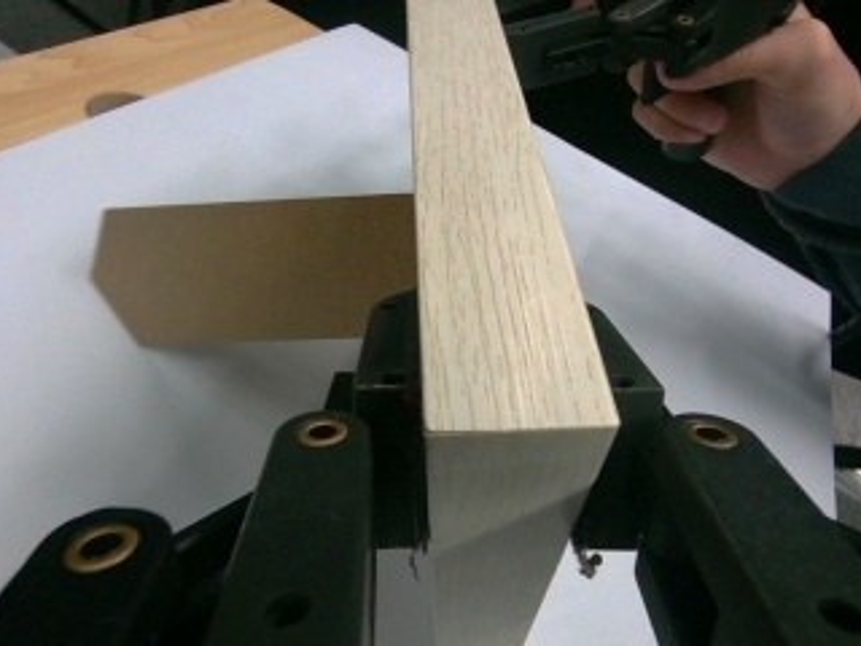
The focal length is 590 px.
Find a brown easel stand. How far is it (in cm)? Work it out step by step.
Position in the image: (262, 270)
Edge pixels: (251, 203), (258, 340)
Span in pixels = sqrt((258 - 251)^2 + (340 - 203)^2) = 137 px
Real span: about 5.7 cm
Depth = focal length * real span / span in pixels = 590 * 5.7 / 137 = 24.5 cm
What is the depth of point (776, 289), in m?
0.489
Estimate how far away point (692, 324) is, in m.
0.416
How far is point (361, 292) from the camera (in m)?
0.242
